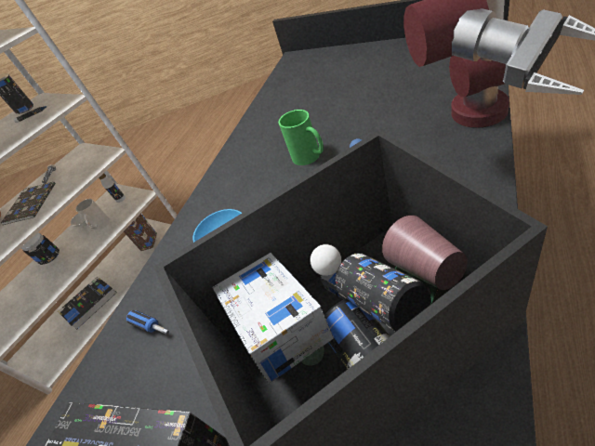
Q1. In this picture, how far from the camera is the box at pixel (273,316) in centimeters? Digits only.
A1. 51.2

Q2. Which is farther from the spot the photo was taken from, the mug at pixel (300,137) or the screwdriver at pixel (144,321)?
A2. mug

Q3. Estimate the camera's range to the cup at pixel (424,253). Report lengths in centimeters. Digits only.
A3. 53.8

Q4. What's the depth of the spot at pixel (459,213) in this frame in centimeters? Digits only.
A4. 54.5

